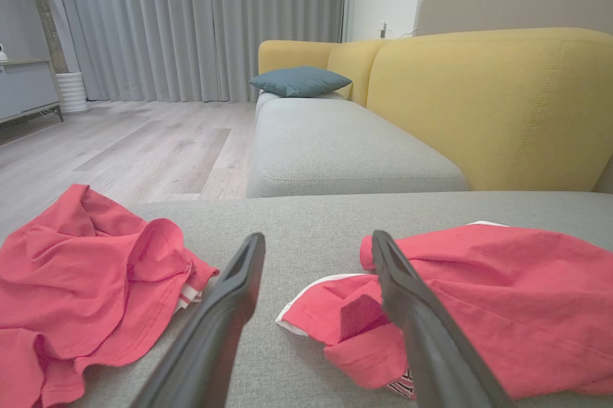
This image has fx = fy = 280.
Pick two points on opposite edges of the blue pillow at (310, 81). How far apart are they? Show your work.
Actual span ≈ 64.3 cm
Edges: (250, 81), (351, 81)
Span in pixels = 351 - 250 = 101 px
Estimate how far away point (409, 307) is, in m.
0.075
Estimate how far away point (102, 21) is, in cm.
283.8
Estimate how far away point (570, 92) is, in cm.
55.4
